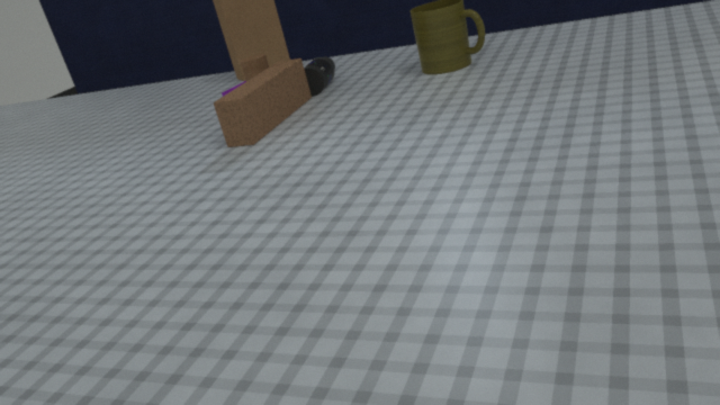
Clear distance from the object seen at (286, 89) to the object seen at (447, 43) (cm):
17cm
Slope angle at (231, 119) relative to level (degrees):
90 deg
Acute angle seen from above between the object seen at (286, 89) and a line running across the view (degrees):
70 deg
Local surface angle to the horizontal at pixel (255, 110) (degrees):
90 deg
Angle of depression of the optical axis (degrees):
24 deg
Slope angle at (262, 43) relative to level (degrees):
90 deg
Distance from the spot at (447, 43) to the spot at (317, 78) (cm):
20cm
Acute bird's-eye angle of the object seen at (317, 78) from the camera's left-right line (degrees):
77 deg
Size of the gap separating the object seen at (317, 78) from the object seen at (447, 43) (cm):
14cm
